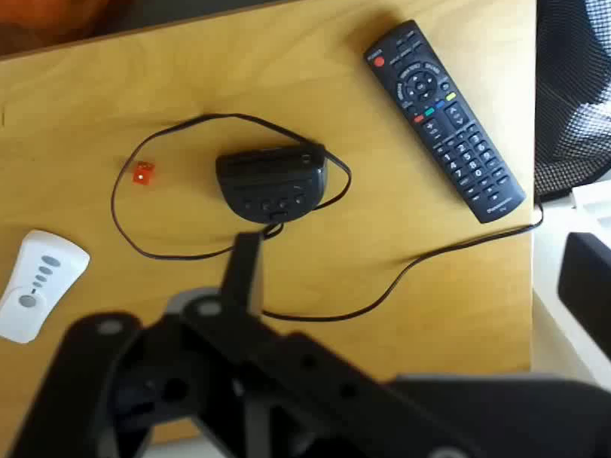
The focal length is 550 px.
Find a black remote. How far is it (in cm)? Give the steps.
Position in the image: (447, 123)
Edge pixels: (420, 141), (470, 108)
Span in pixels = √((470 − 420)² + (141 − 108)²) = 60 px
True span ≈ 5.3 cm
Distance from the camera = focal length × true span ÷ span in pixels = 550 × 5.3 ÷ 60 = 48.6 cm
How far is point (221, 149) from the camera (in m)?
0.523
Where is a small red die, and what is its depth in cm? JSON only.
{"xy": [143, 172], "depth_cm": 52.3}
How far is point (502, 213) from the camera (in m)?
0.561
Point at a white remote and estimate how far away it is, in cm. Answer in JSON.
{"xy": [38, 285], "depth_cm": 55.3}
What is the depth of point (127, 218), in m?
0.551
